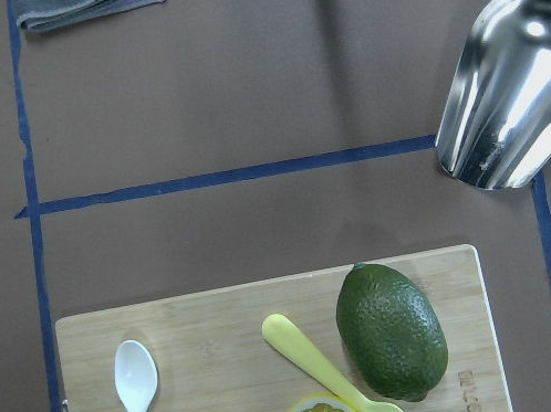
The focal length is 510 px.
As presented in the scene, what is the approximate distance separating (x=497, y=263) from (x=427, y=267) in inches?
2.14

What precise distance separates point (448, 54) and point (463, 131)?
66 millimetres

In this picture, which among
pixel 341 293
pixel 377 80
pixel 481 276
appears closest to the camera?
pixel 341 293

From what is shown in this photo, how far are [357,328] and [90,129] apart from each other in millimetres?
274

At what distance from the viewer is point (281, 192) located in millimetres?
406

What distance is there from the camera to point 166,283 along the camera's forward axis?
418 millimetres

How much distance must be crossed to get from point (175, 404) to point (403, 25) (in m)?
0.342

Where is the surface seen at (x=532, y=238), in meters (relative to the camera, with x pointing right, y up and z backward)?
(0.189, -0.024, -0.377)

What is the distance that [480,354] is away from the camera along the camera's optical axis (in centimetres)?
36.7

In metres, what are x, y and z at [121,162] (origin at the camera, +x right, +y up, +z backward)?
(-0.129, 0.036, -0.427)

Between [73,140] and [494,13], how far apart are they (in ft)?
1.124

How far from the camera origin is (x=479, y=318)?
36.7 cm

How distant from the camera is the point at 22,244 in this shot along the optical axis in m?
0.439

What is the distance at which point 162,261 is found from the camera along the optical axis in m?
0.419

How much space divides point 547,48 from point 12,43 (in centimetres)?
43.2

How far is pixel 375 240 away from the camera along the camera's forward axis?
39.4 cm

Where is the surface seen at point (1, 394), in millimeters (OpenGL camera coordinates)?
(-231, -160, -439)

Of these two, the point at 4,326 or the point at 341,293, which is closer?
the point at 341,293

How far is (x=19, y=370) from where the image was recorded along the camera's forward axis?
0.437 m

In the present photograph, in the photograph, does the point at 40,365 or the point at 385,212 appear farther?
the point at 40,365

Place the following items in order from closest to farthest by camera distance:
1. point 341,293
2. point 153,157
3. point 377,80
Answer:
point 341,293 < point 377,80 < point 153,157

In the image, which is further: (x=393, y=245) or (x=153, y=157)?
(x=153, y=157)

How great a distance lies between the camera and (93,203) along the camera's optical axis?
43.0cm
